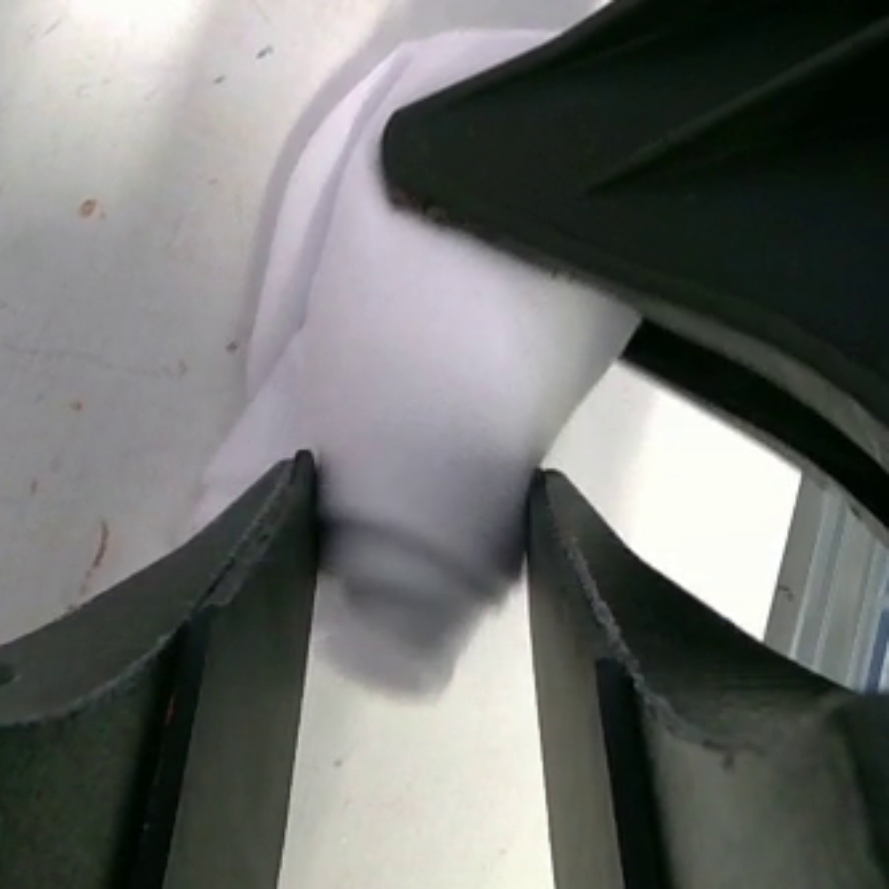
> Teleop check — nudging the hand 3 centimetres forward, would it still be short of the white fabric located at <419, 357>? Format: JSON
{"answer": false}
